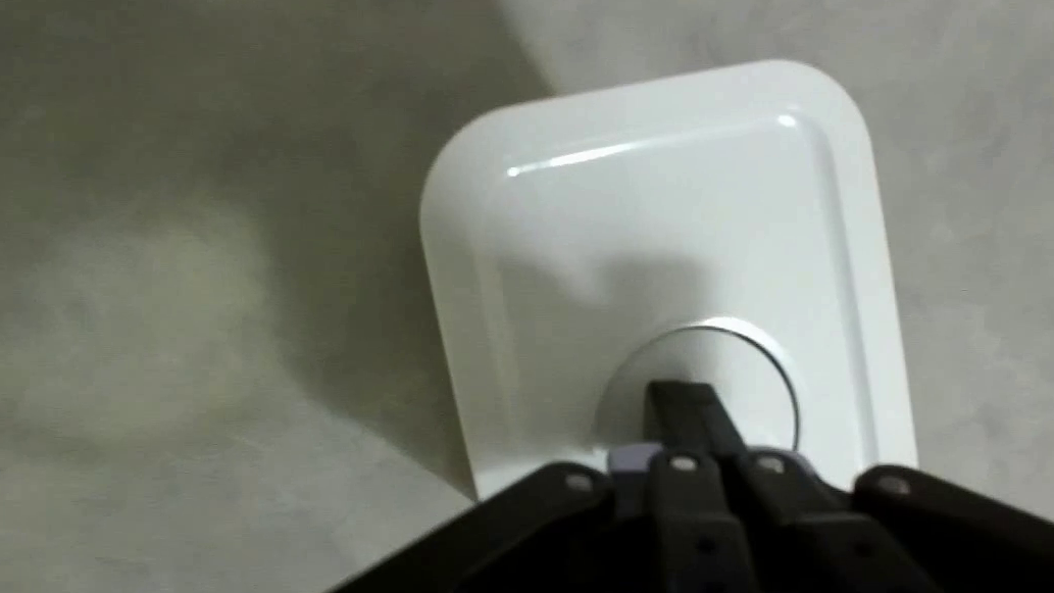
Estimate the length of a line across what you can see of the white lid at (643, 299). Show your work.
Physical span ~ 10.3 cm
Edge pixels: (441, 331), (890, 261)
Span in the image = sqrt((890 - 441)**2 + (331 - 261)**2) = 454 px
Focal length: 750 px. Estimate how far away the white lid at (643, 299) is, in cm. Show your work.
Depth = focal length * physical span / span in the image = 750 * 10.3 / 454 = 17.0 cm
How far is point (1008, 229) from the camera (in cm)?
36.5
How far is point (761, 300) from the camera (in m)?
0.169
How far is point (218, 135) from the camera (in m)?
0.292
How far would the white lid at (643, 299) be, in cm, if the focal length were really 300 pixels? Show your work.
Depth = focal length * physical span / span in the image = 300 * 10.3 / 454 = 6.8 cm
